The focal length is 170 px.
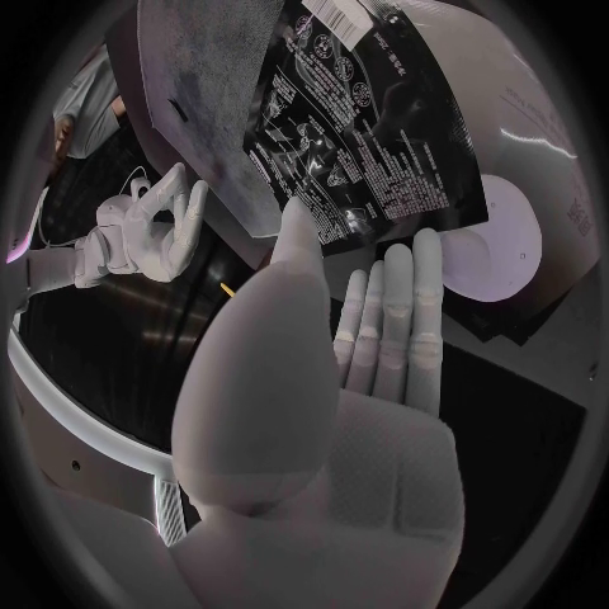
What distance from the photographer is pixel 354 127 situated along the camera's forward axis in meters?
0.073

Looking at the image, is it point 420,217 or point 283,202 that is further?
point 283,202

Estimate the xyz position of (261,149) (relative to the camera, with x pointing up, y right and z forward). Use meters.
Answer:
(0.111, -0.039, 0.125)

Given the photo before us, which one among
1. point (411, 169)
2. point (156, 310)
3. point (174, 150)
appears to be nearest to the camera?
point (411, 169)

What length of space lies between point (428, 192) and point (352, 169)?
4.9cm

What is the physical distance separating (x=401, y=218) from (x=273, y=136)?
10.8cm

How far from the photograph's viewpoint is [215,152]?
0.173m

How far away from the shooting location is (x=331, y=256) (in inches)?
8.68

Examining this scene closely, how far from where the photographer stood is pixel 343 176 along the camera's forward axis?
0.341 ft

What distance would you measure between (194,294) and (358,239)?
1422 mm

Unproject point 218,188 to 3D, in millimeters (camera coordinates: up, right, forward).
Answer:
(169, -157, 259)

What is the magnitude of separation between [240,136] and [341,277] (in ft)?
0.633

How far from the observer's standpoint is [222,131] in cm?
13.4

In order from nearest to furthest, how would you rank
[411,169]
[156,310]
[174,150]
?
[411,169] < [174,150] < [156,310]

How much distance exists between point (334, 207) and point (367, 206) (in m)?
0.029

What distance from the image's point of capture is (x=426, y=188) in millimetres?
74

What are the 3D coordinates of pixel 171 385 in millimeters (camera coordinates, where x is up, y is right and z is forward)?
(-564, -1185, 1180)

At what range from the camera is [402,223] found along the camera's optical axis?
103 millimetres

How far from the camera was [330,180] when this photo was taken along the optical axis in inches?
4.43

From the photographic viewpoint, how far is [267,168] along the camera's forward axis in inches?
5.47

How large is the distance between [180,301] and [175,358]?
0.409m

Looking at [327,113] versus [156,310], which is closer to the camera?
[327,113]
